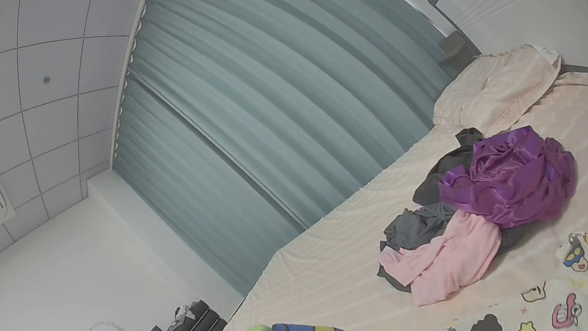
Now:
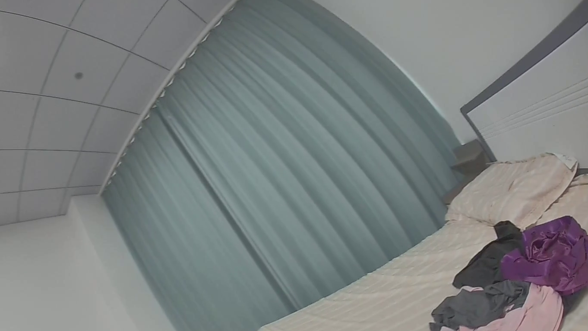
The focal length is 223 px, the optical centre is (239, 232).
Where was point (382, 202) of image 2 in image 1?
[367, 113]
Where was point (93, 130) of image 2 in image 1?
[82, 117]
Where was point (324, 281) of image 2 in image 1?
[327, 199]
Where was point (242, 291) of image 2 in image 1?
[256, 222]
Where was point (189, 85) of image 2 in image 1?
[152, 43]
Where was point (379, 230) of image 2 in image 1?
[370, 141]
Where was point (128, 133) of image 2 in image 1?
[115, 106]
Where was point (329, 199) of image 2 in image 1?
[313, 120]
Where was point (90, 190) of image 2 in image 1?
[101, 168]
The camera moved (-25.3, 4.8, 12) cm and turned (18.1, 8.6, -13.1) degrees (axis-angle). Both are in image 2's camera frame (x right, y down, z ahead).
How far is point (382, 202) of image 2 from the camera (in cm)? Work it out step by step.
In image 1: (367, 113)
Lens distortion: too large to triangulate
Depth ~ 139.7 cm
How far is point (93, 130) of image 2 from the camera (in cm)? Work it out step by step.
In image 1: (82, 117)
Lens distortion: too large to triangulate
Depth ~ 203.4 cm
